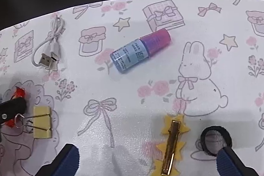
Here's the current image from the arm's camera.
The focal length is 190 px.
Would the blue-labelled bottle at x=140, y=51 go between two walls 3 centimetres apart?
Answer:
yes
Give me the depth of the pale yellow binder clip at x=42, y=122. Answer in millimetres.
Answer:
163
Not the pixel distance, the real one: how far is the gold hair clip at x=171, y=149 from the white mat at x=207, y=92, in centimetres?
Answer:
5.7
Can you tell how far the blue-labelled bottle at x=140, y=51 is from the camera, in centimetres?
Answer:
15.6
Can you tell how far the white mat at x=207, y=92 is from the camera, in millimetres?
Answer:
156
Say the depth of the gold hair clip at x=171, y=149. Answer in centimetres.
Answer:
14.1
